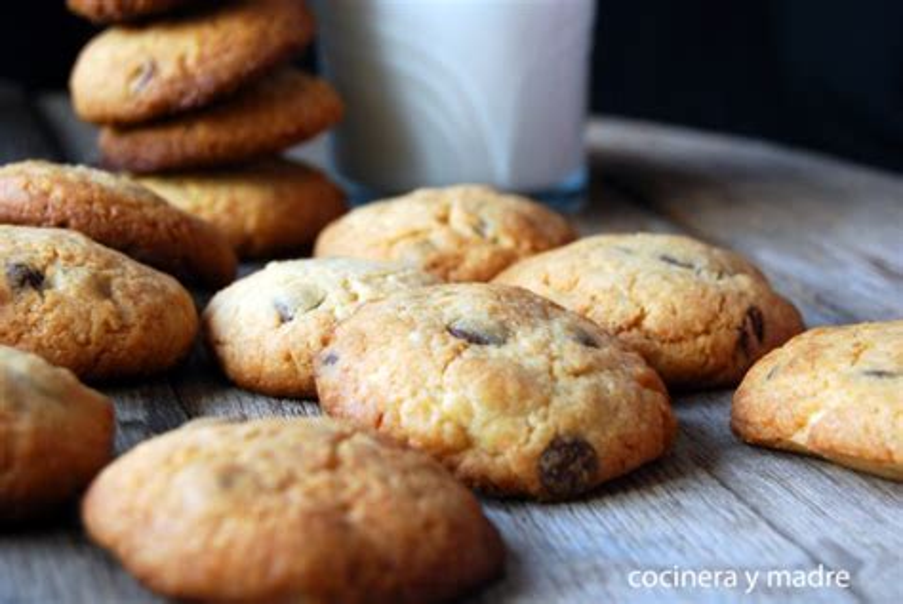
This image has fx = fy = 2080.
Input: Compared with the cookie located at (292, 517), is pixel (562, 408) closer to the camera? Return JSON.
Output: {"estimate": false}
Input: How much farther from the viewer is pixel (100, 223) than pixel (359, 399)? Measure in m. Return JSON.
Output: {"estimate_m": 0.056}
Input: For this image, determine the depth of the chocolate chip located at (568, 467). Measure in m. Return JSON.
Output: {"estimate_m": 0.339}
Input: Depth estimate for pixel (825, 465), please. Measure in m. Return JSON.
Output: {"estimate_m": 0.356}
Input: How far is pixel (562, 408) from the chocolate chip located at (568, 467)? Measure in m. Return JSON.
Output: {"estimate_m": 0.010}
